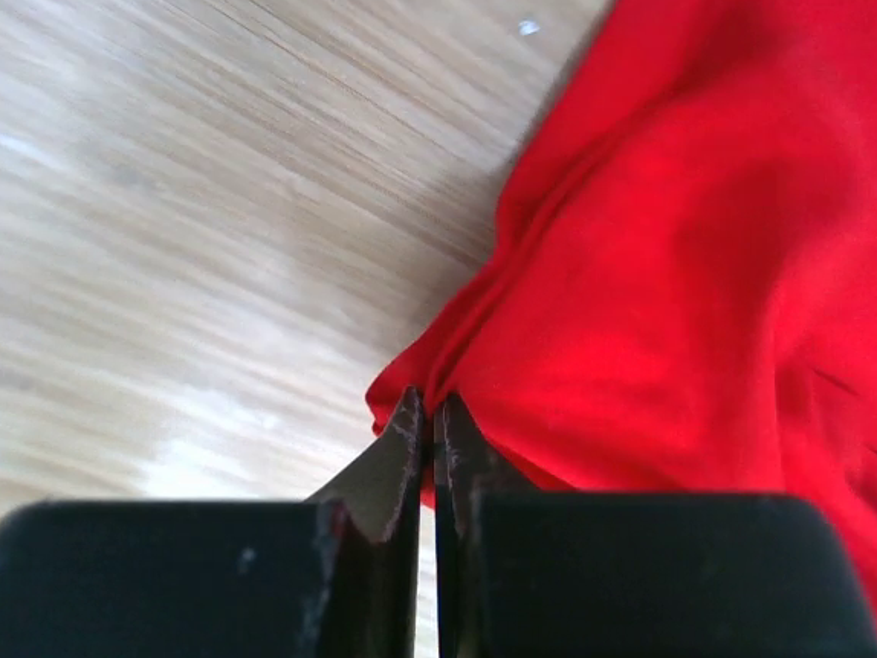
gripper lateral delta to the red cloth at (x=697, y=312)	right by 3.1 inches
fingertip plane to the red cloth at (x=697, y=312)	1.4 inches
